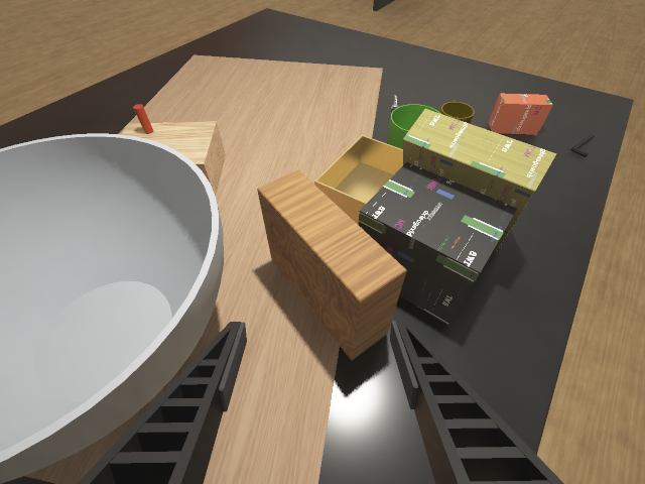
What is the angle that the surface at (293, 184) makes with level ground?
0 degrees
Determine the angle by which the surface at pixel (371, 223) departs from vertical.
1 degree
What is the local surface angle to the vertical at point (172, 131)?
90 degrees
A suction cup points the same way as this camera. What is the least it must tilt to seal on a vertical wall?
50 degrees
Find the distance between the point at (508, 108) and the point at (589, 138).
12 centimetres
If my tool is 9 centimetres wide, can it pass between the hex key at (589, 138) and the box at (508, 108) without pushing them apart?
no
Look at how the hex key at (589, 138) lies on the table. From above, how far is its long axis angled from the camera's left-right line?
37 degrees
